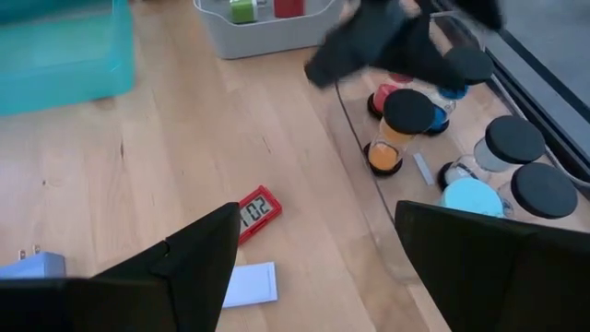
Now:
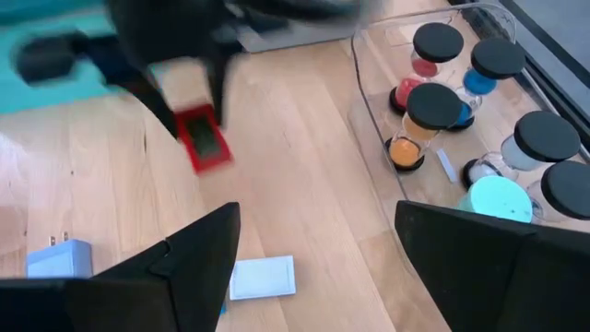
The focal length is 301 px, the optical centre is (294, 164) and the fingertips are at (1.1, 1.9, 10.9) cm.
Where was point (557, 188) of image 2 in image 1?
[525, 189]
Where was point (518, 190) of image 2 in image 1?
[490, 191]
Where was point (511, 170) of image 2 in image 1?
[483, 171]
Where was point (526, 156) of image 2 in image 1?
[497, 158]
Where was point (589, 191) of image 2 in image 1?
[554, 191]
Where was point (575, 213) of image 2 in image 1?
[543, 212]
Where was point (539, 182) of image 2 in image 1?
[509, 183]
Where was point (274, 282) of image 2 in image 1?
[256, 289]
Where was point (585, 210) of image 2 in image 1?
[552, 210]
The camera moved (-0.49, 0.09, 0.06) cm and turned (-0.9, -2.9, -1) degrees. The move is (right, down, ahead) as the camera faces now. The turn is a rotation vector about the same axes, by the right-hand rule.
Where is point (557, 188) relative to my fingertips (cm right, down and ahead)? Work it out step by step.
Same point in image 1: (525, 189)
Lens distortion: small
Without the rotation = (525, 189) rotated by (0.9, 2.9, 1) degrees = (549, 190)
Parallax in x = 549 - 557 = -8 px, too small to triangulate
Depth by eye: about 22.2 cm
Right of the camera: about 19.7 cm
Down from the camera: about 1.8 cm
From the fingertips = (right, down, depth) - fingertips = (19.7, 1.8, 22.2) - (1.1, 1.9, 10.9) = (18.6, -0.1, 11.3) cm
Between the fingers? no
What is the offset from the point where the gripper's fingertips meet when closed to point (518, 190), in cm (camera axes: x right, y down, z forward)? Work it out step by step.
Same point in image 1: (490, 191)
Lens distortion: small
Without the rotation = (490, 191) rotated by (0.9, 2.9, 1) degrees = (512, 191)
Parallax in x = 512 - 518 = -6 px, too small to triangulate
Depth by eye: about 22.4 cm
Right of the camera: about 17.0 cm
Down from the camera: about 1.9 cm
From the fingertips = (right, down, depth) - fingertips = (17.0, 1.9, 22.4) - (1.1, 1.9, 10.9) = (15.9, 0.0, 11.5) cm
Between the fingers? no
